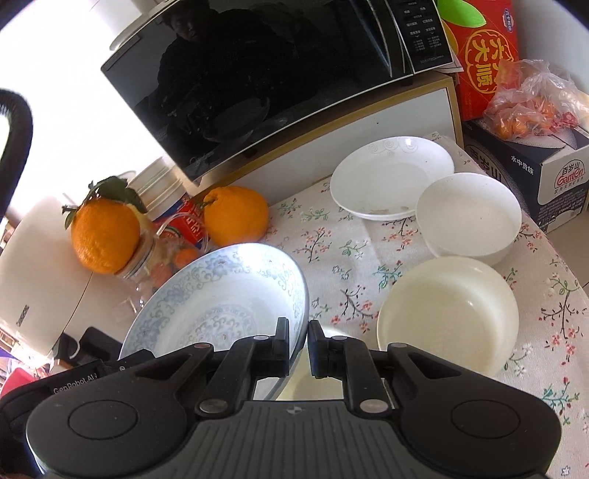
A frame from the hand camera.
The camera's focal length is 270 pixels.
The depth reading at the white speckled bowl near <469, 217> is 26.1 centimeters.
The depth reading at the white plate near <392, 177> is 36.3 centimeters.
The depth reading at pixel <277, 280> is 18.5 centimeters.
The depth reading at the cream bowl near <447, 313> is 21.5 centimeters.
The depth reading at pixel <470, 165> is 29.9 centimeters.
